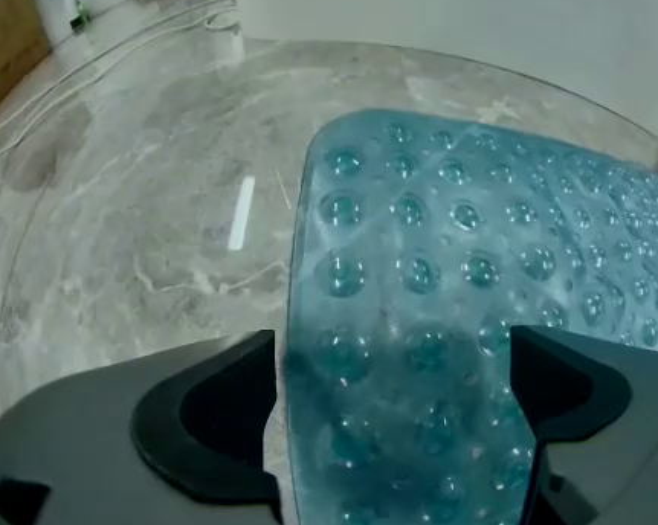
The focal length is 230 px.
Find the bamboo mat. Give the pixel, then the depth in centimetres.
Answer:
not in view
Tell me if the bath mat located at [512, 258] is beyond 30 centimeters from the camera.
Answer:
no
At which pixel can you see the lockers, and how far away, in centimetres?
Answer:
can't see any lockers
